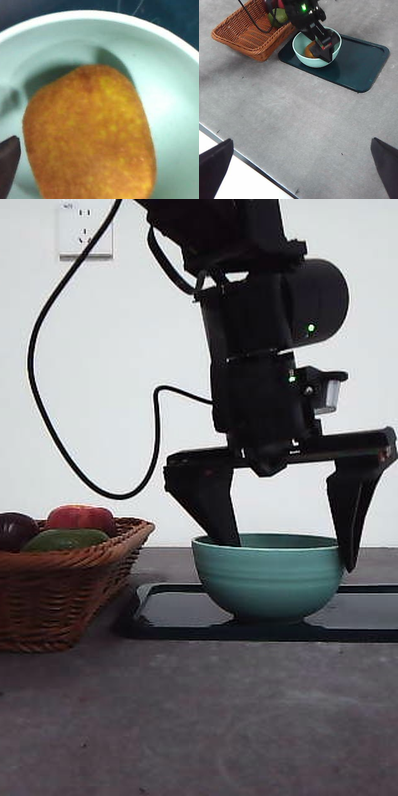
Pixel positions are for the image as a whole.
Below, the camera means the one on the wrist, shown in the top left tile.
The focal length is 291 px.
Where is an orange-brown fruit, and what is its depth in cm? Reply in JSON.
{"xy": [90, 143], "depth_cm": 12.0}
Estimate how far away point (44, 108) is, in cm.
12.4
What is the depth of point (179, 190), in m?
0.140
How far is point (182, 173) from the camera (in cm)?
14.2
